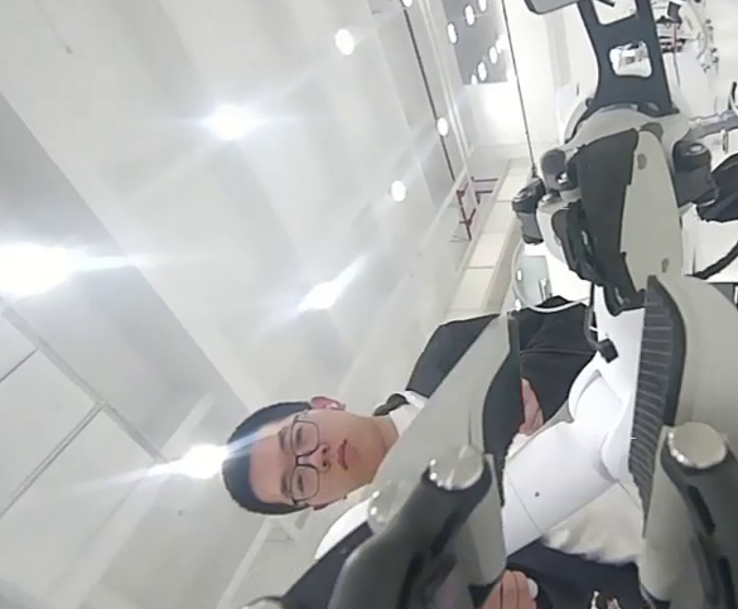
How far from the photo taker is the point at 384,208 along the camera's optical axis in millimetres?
5990

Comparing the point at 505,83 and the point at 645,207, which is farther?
the point at 505,83

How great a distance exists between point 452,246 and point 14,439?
13.679 ft

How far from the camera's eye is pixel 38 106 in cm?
413.6

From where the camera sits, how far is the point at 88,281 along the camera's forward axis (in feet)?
14.713

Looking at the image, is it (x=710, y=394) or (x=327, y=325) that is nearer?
(x=710, y=394)

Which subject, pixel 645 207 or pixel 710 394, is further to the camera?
pixel 645 207

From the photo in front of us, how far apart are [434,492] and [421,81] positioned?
6.826 meters

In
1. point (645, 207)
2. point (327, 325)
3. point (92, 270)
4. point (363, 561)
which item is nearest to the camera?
point (363, 561)

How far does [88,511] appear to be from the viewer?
14.282ft

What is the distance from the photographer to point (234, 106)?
193.62 inches

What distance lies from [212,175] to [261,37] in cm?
125.9

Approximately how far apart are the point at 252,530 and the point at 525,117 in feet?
16.829

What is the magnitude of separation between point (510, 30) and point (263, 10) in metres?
2.707

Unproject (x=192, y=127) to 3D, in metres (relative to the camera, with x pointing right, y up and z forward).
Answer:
(-1.141, 1.262, 4.755)

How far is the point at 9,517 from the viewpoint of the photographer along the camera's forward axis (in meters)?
4.102

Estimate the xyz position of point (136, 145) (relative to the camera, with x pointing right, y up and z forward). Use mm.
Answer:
(-1386, 1036, 4479)

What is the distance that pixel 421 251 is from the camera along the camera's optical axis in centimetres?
640.4

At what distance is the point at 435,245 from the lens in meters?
6.541

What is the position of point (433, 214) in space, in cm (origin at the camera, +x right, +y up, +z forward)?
(77.4, 101.2, 655.2)

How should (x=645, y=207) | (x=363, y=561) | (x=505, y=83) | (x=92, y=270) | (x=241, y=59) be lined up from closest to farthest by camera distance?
(x=363, y=561) → (x=645, y=207) → (x=92, y=270) → (x=241, y=59) → (x=505, y=83)

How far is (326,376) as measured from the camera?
5498 millimetres

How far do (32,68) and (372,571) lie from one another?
15.224 feet
